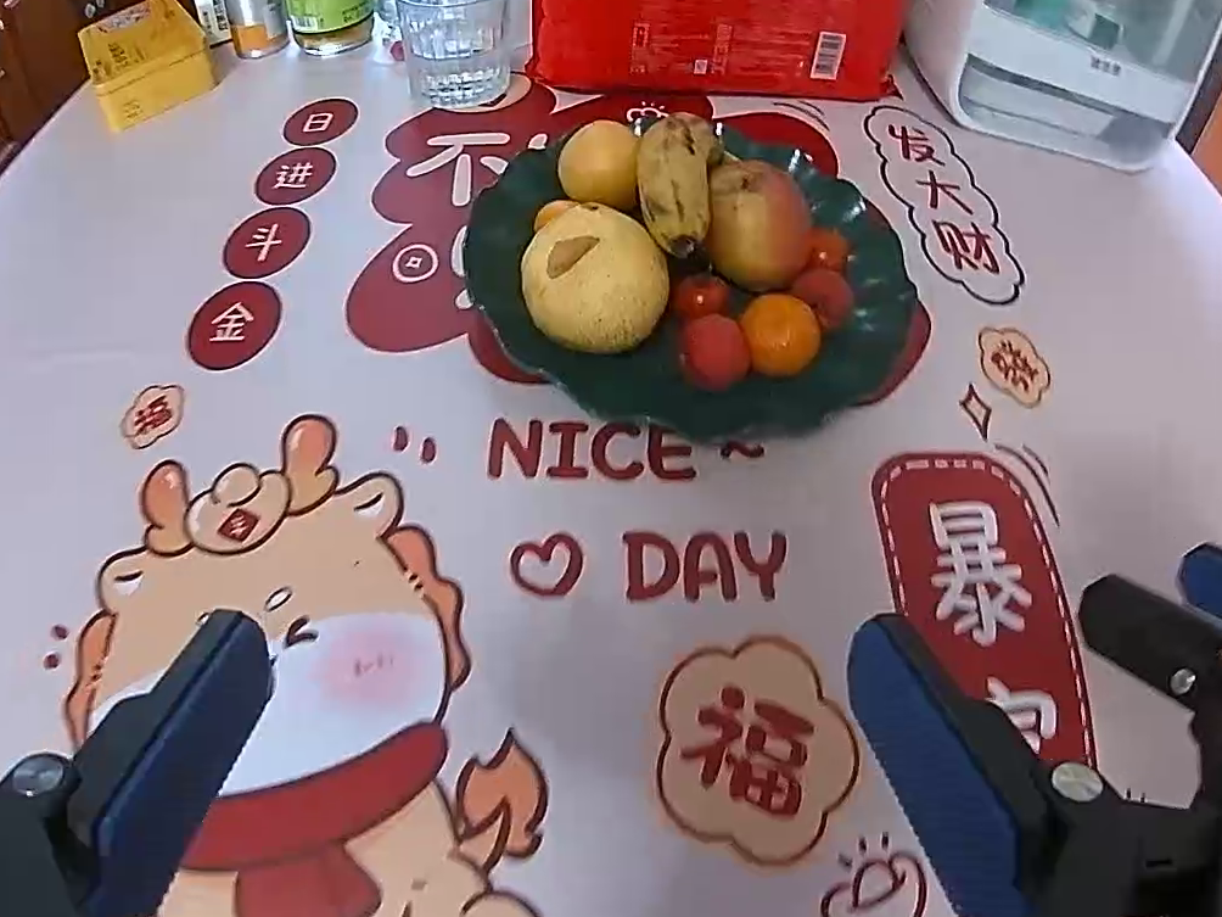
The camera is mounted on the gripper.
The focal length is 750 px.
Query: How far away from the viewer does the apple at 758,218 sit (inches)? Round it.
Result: 13in.
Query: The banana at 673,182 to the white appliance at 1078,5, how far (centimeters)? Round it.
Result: 41cm.
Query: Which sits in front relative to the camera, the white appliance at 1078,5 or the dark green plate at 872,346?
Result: The dark green plate.
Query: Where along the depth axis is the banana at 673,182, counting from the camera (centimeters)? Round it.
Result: 33cm.
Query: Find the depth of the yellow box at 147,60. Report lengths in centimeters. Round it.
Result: 49cm.
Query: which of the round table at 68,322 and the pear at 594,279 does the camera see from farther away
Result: The round table.
